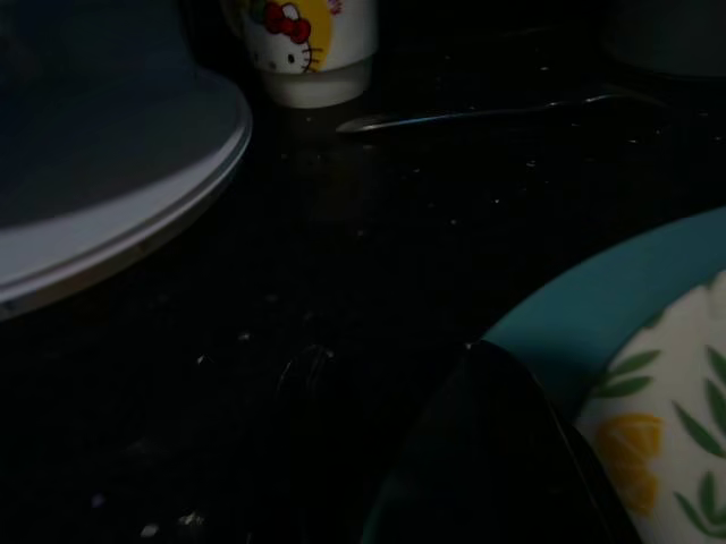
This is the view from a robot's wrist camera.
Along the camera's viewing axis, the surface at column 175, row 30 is 27 cm out.
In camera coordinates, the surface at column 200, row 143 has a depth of 22 cm.
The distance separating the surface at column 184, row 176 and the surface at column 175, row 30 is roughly 12 cm.
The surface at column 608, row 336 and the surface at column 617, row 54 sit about 26 cm from each other.
